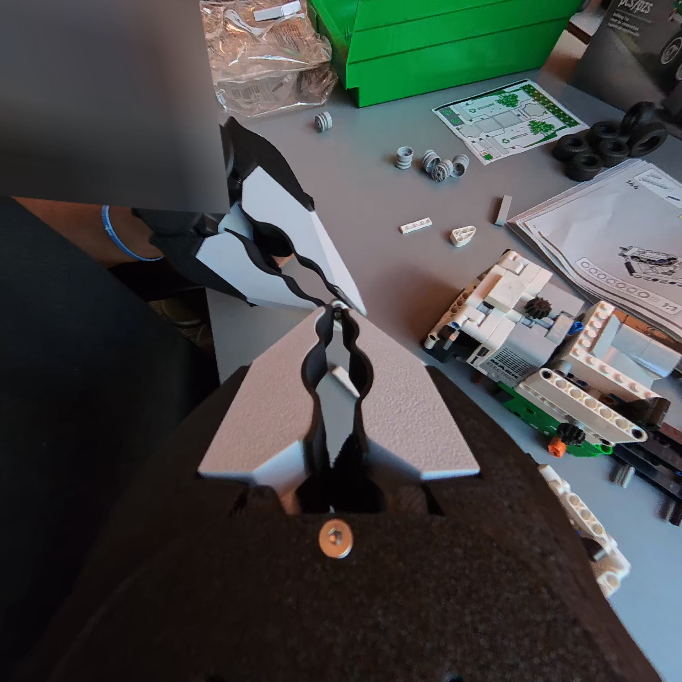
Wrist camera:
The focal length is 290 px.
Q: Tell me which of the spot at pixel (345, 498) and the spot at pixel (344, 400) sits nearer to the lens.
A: the spot at pixel (345, 498)
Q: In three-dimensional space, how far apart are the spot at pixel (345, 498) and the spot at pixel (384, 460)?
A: 149 mm
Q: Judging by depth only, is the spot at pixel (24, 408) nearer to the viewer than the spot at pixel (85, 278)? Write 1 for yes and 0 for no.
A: 1
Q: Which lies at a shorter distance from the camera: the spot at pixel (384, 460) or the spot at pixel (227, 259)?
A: the spot at pixel (384, 460)
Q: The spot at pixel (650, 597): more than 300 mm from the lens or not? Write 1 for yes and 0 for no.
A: 0
